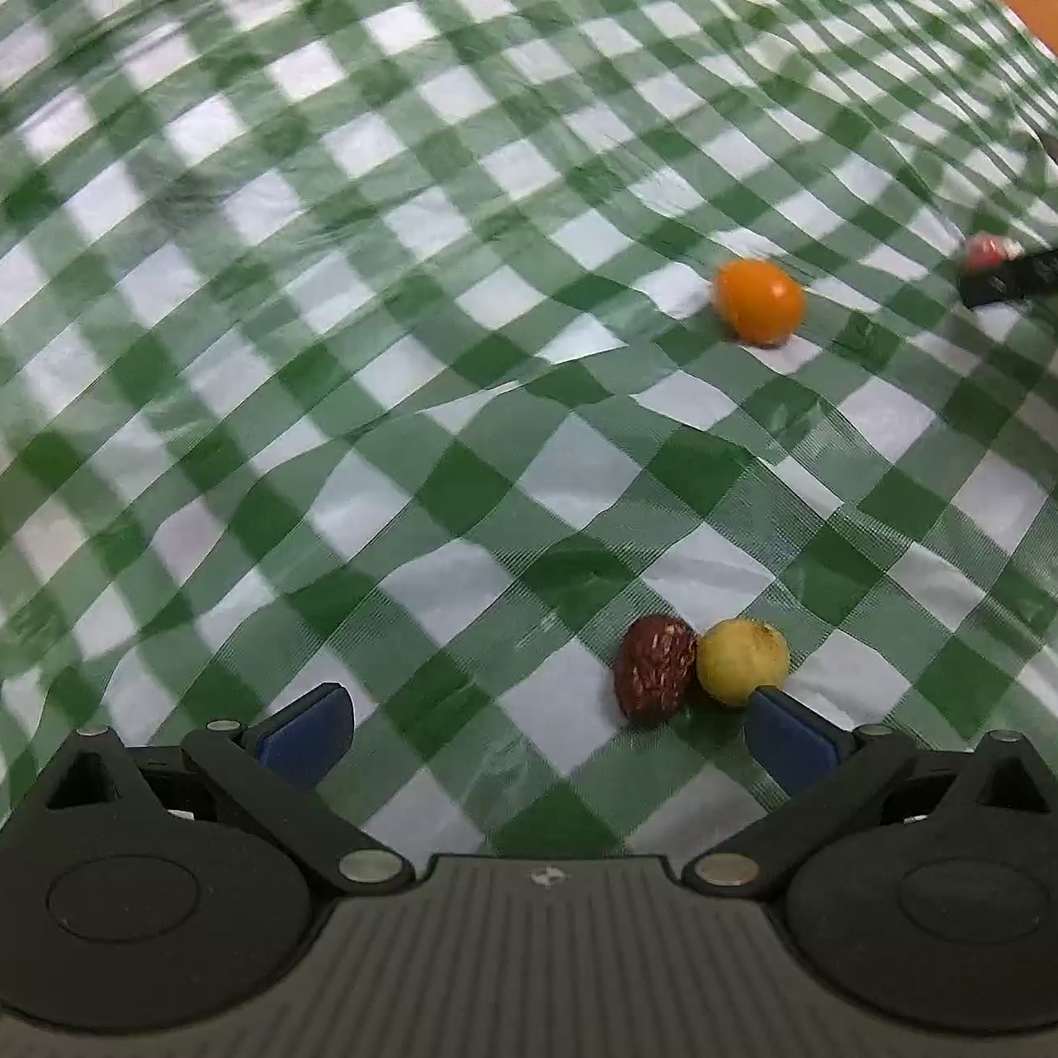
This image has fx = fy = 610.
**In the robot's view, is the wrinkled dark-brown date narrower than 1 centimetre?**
No

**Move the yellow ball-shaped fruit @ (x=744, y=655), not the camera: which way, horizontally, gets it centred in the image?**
left

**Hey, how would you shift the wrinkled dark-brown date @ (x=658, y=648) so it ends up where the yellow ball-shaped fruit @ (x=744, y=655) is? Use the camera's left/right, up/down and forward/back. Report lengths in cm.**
2.3 right, 0.1 down, 0.9 back

